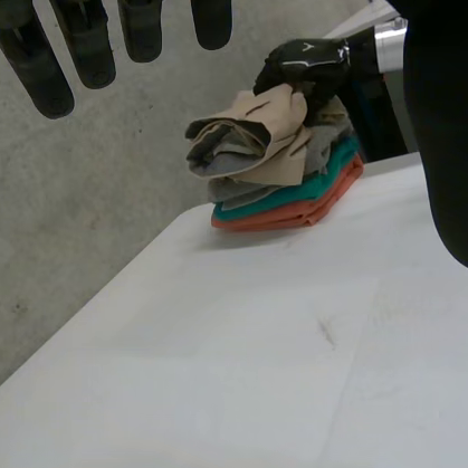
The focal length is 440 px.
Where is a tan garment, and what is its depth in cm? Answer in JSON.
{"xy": [265, 121], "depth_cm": 56.8}
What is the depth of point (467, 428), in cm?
28.2
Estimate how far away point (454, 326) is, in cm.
36.3
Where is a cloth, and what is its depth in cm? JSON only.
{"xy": [305, 211], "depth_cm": 63.8}
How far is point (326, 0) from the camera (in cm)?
198.7
